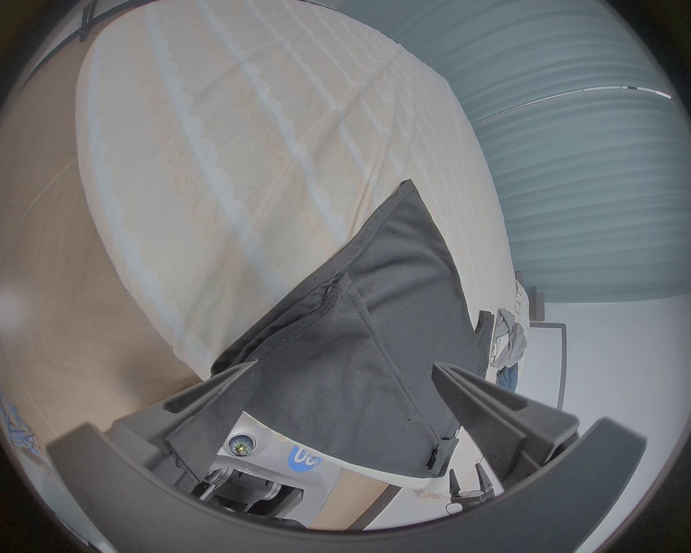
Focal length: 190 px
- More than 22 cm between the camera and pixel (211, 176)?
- No
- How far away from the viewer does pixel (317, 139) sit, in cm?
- The camera is 16 cm from pixel (317, 139).
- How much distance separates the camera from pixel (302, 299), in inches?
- Estimated at 6 in.
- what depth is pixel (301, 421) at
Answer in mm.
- The depth is 132 mm.
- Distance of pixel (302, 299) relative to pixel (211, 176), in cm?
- Roughly 11 cm.
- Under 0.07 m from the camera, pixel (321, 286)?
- No
